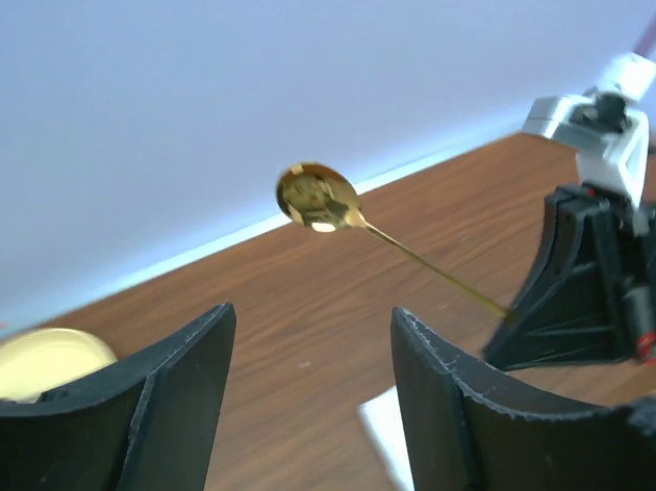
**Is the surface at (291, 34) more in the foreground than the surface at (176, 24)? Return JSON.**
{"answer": false}

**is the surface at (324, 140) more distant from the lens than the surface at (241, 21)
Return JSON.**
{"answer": true}

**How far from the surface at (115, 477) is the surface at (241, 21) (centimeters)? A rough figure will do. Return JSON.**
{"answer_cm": 42}

